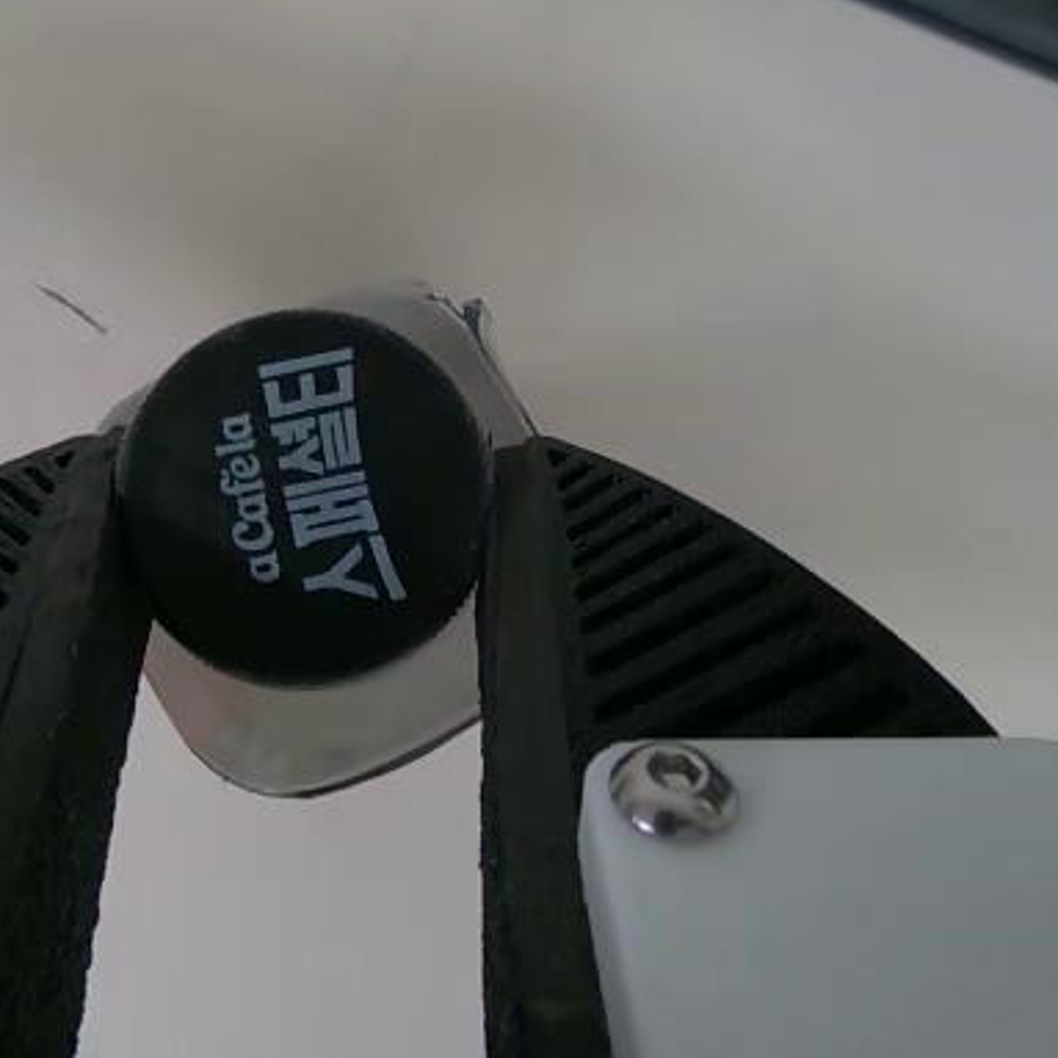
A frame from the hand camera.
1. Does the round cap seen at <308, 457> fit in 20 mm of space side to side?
no
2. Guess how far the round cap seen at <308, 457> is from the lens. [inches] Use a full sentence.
The estimated depth of the round cap seen at <308, 457> from the camera is 4.3 in.
